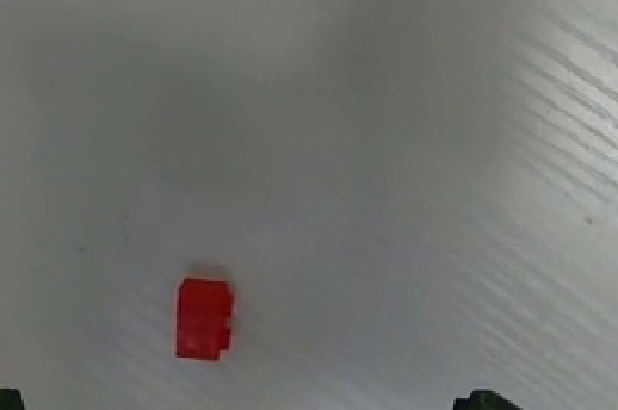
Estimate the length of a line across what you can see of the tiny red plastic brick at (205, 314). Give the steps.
Real size ~ 1.9 cm
Edges: (205, 275), (205, 361)
Size in the image = 361 - 275 = 86 px
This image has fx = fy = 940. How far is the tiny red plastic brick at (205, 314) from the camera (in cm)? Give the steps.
Distance from the camera = focal length * real size / size in the image = 940 * 1.9 / 86 = 20.8 cm
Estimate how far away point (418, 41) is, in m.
0.182
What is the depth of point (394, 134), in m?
0.188
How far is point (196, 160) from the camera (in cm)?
19.6
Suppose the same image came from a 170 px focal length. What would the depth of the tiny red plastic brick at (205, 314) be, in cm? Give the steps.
Distance from the camera = focal length * real size / size in the image = 170 * 1.9 / 86 = 3.8 cm
